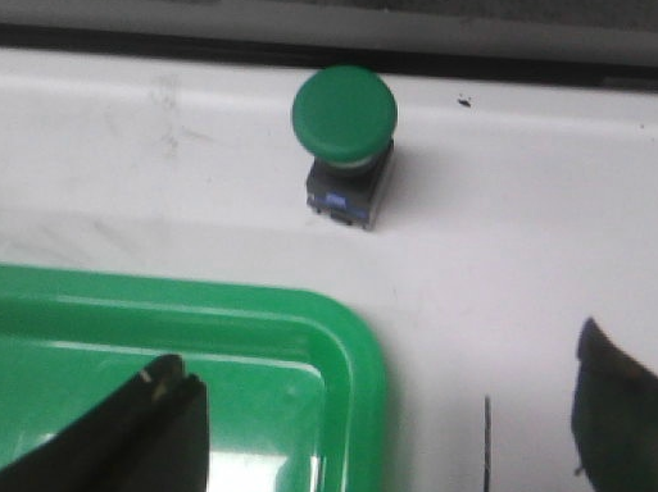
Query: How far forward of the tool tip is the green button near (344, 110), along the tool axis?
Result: 5.2 inches
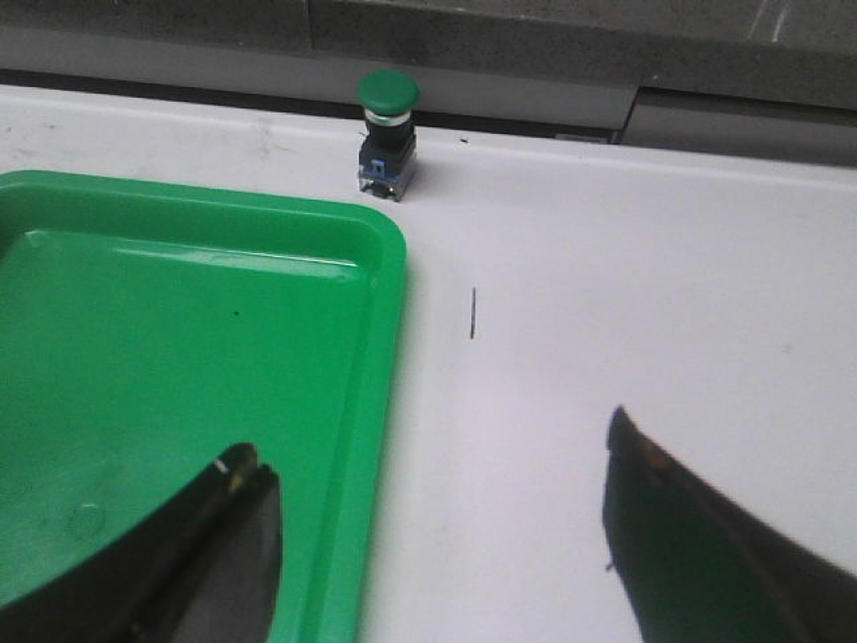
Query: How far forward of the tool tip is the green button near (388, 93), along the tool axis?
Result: 12.5 inches
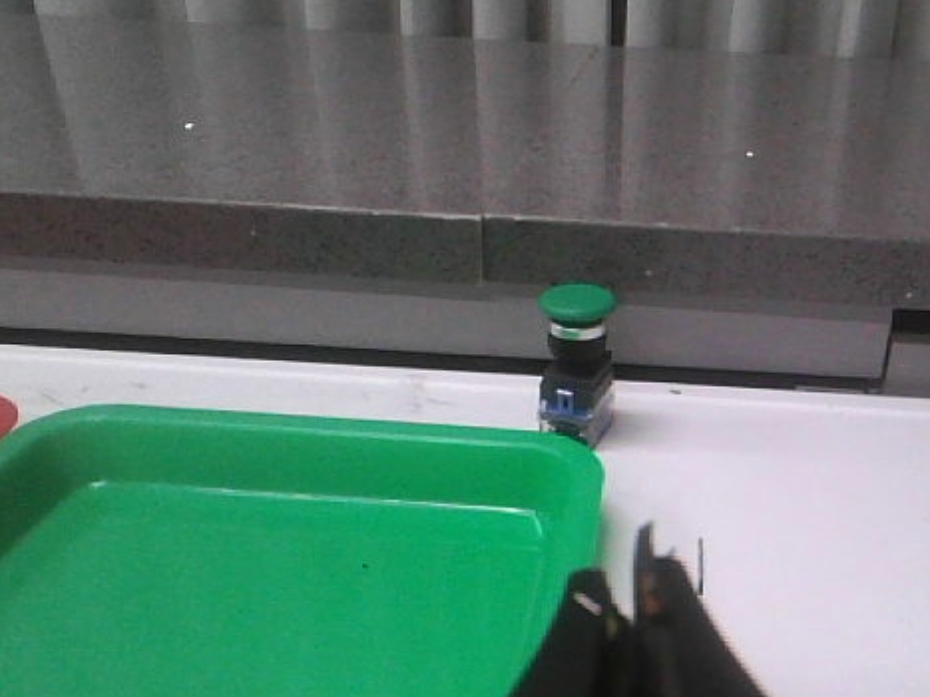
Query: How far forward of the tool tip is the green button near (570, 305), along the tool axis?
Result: 13.8 inches
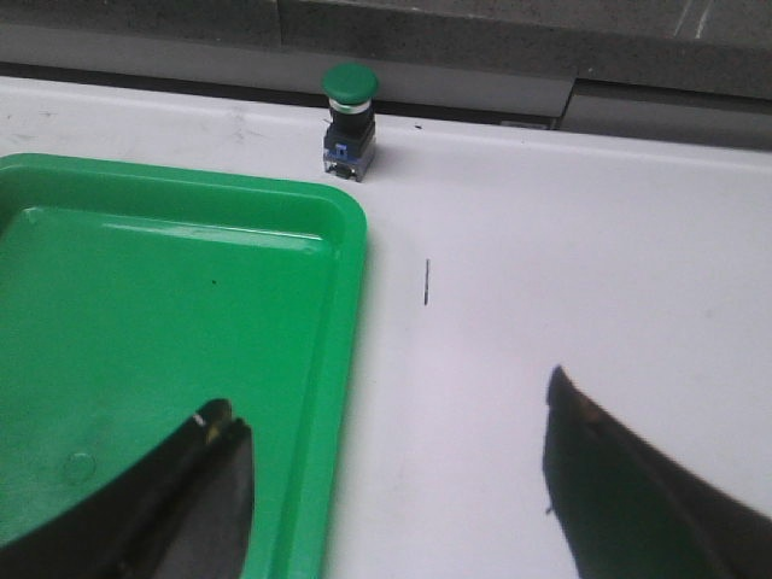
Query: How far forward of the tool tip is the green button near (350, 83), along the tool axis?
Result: 12.5 inches
